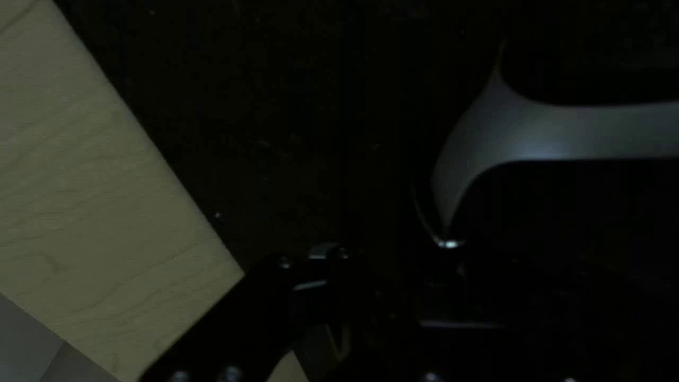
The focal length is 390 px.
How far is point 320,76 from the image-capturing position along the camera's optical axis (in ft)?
0.436

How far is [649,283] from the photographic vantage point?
0.626ft

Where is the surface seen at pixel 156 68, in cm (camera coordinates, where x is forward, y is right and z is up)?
(13.0, -6.1, 4.2)

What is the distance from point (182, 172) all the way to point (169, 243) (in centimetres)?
4.4

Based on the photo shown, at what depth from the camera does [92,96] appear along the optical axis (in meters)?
0.138

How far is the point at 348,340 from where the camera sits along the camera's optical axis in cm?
10.2

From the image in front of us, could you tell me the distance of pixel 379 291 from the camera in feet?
0.318

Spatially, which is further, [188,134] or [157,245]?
[157,245]

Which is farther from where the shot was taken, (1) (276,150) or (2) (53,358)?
(2) (53,358)

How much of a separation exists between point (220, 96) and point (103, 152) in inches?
2.18

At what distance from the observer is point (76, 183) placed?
6.27 inches

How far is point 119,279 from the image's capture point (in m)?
0.193

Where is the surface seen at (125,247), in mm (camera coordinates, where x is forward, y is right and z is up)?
(180, -99, -25)

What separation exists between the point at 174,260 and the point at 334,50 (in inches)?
4.92

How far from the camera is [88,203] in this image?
0.542ft

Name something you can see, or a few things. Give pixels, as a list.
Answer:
- headset (509, 135)

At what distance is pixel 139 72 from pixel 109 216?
2.84 inches

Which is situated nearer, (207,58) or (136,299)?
(207,58)
